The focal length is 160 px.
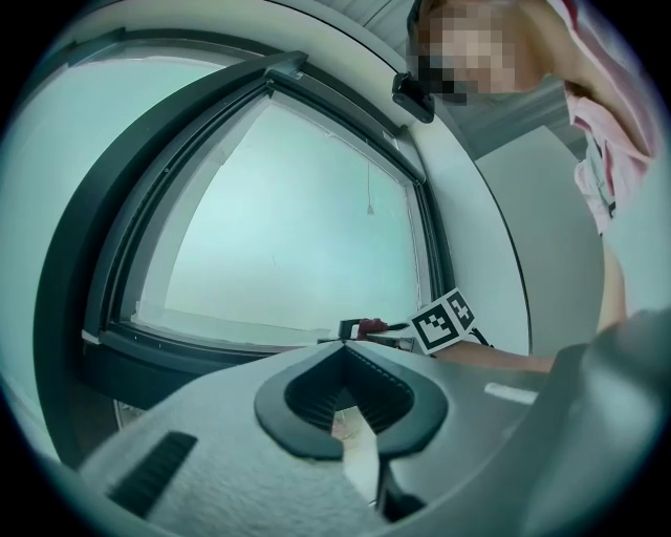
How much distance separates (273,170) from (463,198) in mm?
771

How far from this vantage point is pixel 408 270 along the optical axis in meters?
0.573

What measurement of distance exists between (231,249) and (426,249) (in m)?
0.661

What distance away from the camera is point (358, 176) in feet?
1.761

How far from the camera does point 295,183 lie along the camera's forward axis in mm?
372

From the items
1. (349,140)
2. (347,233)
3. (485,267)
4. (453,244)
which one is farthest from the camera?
(453,244)

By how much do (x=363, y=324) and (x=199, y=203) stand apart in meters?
0.408

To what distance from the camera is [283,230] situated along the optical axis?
1.073 feet

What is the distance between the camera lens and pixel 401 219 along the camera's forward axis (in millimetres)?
635

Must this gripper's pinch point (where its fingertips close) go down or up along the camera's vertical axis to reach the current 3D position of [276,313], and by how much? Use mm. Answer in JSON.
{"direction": "down", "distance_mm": 32}

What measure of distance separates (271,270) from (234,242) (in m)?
0.087

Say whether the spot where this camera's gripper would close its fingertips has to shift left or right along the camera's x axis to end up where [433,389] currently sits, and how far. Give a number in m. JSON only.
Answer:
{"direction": "right", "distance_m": 0.032}

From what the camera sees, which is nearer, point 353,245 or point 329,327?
point 329,327

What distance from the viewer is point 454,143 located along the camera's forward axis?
2.059 feet

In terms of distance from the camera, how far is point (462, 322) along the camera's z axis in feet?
0.592

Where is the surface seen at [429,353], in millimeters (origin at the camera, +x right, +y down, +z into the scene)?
(131, 126, 194)

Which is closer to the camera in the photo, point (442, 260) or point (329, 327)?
point (329, 327)

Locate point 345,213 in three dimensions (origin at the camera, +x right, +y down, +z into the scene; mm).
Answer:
(21, -157, 447)

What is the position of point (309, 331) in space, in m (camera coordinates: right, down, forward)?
(-0.057, 0.131, 0.303)

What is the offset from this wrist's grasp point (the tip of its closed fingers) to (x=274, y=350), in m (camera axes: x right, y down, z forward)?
(-0.115, 0.086, 0.126)

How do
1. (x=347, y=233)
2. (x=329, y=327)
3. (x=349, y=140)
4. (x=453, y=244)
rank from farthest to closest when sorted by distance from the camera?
(x=453, y=244), (x=349, y=140), (x=347, y=233), (x=329, y=327)

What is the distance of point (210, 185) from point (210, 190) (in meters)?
0.014

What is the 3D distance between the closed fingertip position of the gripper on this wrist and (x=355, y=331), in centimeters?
24.9

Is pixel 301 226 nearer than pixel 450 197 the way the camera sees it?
Yes

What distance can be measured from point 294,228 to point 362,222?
0.747 ft

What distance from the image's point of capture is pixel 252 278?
0.268m

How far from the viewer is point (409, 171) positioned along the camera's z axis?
2.129 ft
